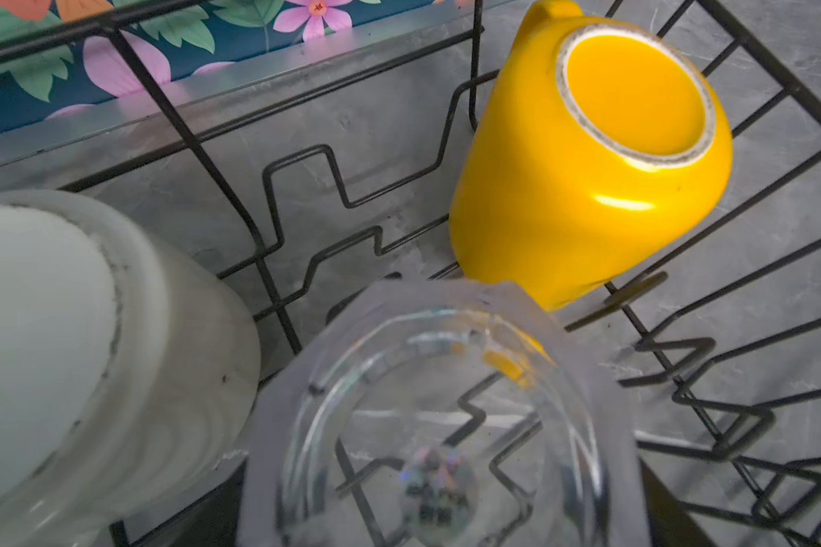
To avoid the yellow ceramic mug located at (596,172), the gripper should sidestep left.
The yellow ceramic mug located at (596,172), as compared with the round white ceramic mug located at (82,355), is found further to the right in the image.
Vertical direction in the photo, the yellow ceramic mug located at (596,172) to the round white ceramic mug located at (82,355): down.
